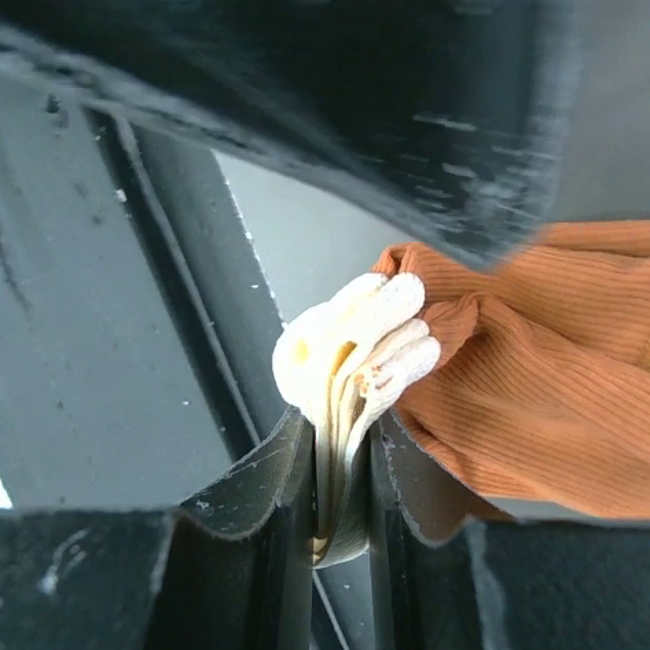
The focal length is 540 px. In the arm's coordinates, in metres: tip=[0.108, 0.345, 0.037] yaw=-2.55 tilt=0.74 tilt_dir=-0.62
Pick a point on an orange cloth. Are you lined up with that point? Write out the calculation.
Orange cloth: at (613, 378)
Spot straight below the gripper: (371, 382)
Error right in the picture ≈ 0.066 m
Error up in the picture ≈ 0.016 m
Picture right, in the arm's axes = (cos(yaw), sin(yaw)) = (cos(-2.55), sin(-2.55)) = (-0.830, -0.558)
Picture up, in the arm's axes = (-sin(yaw), cos(yaw)) = (0.558, -0.830)
Move = error right × picture right + error up × picture up = 0.066 × (-0.830, -0.558) + 0.016 × (0.558, -0.830) = (-0.046, -0.050) m
Goal = tip + move = (0.108, 0.345) + (-0.046, -0.050) = (0.062, 0.295) m
Length of the move = √((-0.046)² + (-0.050)²) = 0.068 m
Lined up (within 0.02 m)? 0.068 ≥ 0.02, so no
